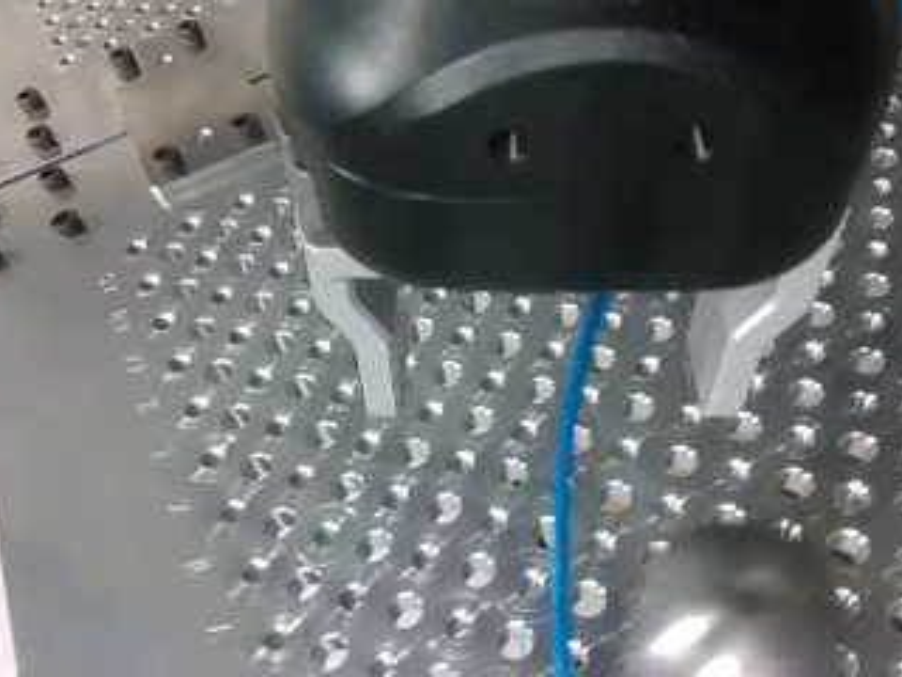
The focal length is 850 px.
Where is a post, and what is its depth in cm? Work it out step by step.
Position in the image: (725, 605)
Opposite edges: (641, 600), (827, 600)
Apparent size = 827 − 641 = 186 px
True size ≈ 4.3 cm
Distance from the camera = focal length × true size / apparent size = 850 × 4.3 / 186 = 19.7 cm
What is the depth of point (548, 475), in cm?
22.9
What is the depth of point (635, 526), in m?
0.22
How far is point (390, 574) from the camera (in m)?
0.22
